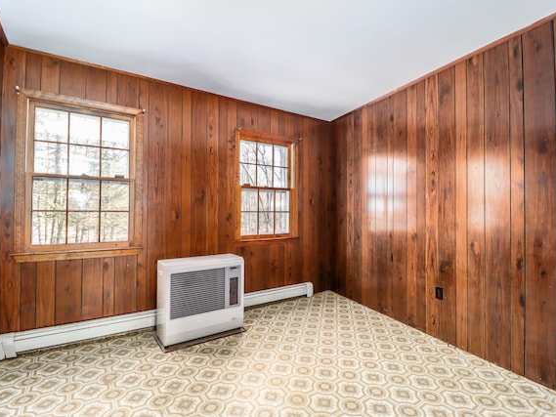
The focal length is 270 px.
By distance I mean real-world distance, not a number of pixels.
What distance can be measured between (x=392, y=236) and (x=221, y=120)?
7.76 feet

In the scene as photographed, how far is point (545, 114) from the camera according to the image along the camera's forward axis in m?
1.82

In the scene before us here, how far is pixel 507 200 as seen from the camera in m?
2.02

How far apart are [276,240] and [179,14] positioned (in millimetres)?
2491

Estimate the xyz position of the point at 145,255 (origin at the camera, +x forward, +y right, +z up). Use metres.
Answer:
(2.74, -1.33, -0.47)

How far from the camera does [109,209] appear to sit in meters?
2.62

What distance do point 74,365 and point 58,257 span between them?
89cm

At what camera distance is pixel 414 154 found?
108 inches

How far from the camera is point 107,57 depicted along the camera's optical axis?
2.40 m

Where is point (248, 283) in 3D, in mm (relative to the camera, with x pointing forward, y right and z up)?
(3317, -355, -921)

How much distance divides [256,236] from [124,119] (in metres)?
1.89

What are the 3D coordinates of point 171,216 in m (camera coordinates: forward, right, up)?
(2.88, -1.12, -0.08)

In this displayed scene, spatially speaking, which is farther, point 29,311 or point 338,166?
point 338,166

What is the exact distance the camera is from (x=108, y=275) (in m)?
2.58

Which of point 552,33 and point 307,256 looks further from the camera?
point 307,256

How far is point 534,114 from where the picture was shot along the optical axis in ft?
6.15

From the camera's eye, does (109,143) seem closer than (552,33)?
No

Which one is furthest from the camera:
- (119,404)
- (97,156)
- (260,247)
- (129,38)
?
(260,247)

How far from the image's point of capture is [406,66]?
2.47 m

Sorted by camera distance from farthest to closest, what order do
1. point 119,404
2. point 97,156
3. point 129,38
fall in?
1. point 97,156
2. point 129,38
3. point 119,404

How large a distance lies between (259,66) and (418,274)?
255 cm

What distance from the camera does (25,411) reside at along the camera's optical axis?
1.64 meters

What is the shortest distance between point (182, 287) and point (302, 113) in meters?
2.65
